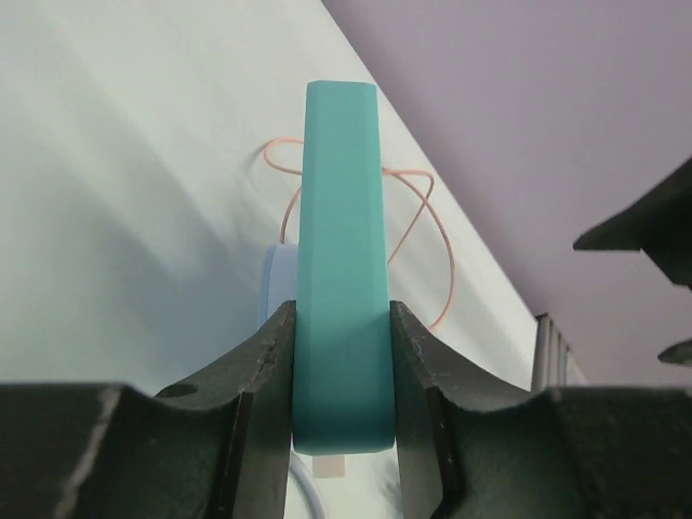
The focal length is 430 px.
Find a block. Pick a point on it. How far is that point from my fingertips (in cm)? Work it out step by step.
Where the fingertips would meet: pixel (343, 306), depth ≈ 14.9 cm
Block: pixel (341, 249), depth ≈ 14.2 cm
Forward = object depth - fingertip depth = 14.2 - 14.9 = -0.7 cm
Right of the fingertips ≈ -0.1 cm
Down from the fingertips ≈ -2.0 cm
Straight-line distance = √(forward² + right² + down²) = √((-0.7)² + (-0.1)² + (-2.0)²) = 2.1 cm
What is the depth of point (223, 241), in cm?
30.5
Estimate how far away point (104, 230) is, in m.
0.246
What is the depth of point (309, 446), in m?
0.115
